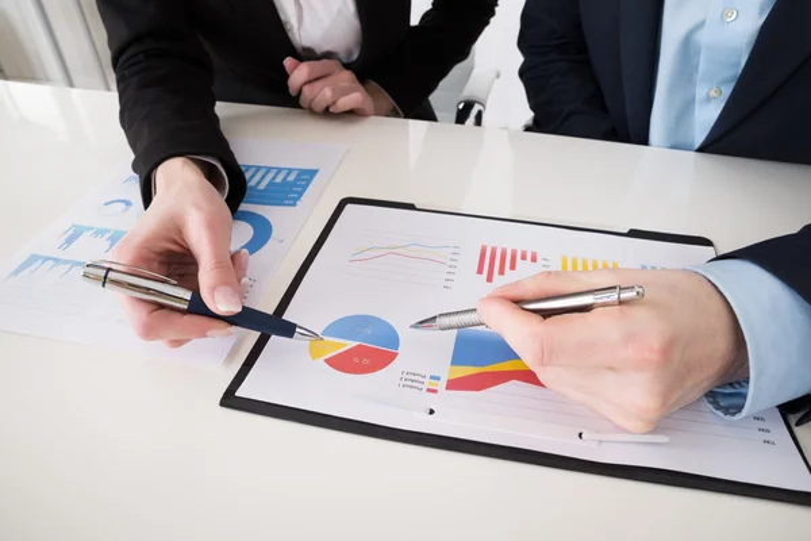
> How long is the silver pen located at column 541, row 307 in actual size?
13.8 centimetres
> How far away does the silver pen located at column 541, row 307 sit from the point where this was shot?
44.6 centimetres
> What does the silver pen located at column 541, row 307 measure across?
1.0 centimetres
